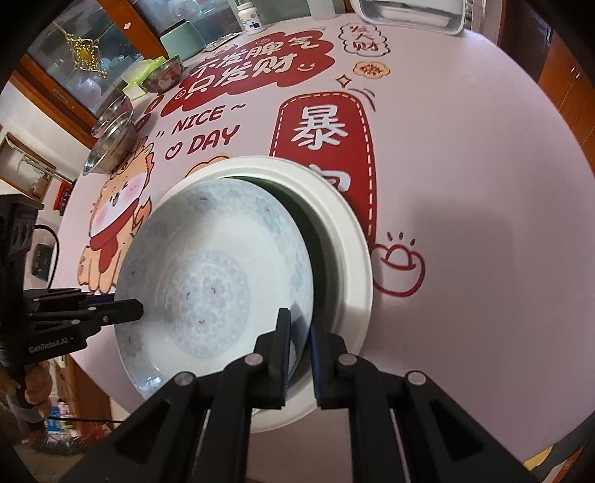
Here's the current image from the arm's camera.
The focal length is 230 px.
What's the distance from my viewpoint to the point at (278,389)? Answer: Looks like 66 mm.
From the camera's point of view, how much farther is the point at (115,272) than the point at (341,298)? Answer: Roughly 85 mm farther from the camera.
The point at (243,264) from the point at (124,175), distance? Answer: ~312 mm
